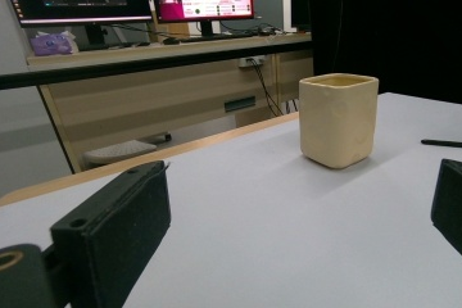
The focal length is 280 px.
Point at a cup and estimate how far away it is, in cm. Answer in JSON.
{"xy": [338, 95], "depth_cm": 32.0}
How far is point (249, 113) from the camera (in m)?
1.790
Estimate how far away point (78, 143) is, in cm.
125.0
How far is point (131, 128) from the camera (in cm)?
137.8
